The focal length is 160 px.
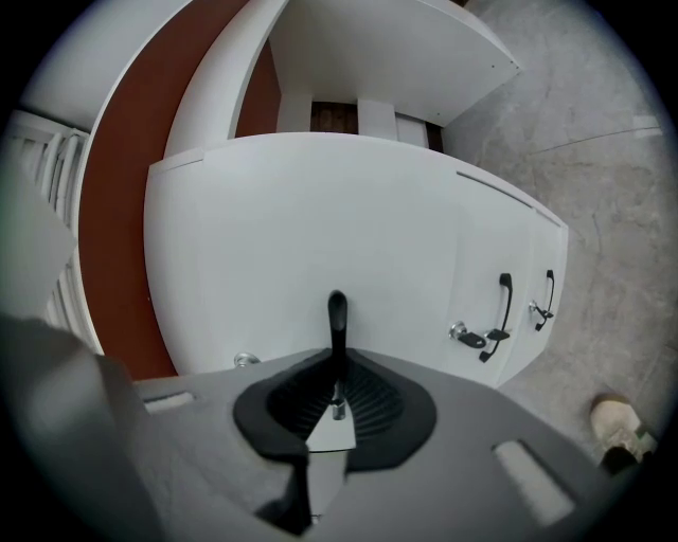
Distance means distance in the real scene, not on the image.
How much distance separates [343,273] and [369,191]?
6.5 cm

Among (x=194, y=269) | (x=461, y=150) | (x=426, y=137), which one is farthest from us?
(x=426, y=137)

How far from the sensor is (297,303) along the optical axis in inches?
4.55

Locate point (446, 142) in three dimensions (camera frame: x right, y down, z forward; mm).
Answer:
(512, -613, 557)

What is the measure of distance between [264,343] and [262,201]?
11.0cm

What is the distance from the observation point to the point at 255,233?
0.355 feet

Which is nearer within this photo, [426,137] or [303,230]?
[303,230]

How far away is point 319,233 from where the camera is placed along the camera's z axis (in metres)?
0.11

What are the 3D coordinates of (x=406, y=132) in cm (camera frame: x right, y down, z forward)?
(29.8, -61.4, 55.2)

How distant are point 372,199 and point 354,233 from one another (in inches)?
1.18

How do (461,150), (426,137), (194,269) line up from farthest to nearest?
(426,137) → (461,150) → (194,269)

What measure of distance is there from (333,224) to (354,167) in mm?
47

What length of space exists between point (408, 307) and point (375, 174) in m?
0.11

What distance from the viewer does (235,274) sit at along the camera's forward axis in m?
0.11

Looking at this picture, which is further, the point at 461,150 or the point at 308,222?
the point at 461,150

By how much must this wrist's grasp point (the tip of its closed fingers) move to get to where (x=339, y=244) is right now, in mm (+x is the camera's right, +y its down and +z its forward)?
(7, -72, 8)

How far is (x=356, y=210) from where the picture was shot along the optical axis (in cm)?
11.3

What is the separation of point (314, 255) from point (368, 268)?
40 mm

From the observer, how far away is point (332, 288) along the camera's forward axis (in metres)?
0.11

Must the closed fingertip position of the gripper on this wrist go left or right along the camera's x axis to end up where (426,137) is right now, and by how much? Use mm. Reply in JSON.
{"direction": "right", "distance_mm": 416}

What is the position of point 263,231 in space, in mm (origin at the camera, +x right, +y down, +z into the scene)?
(-55, -29, 109)

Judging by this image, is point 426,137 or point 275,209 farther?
point 426,137

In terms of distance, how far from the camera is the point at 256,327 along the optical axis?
11.4 cm

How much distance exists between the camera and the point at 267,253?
0.11m

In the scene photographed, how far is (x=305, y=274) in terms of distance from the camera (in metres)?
0.11

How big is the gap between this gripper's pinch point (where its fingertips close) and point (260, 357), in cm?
6.3
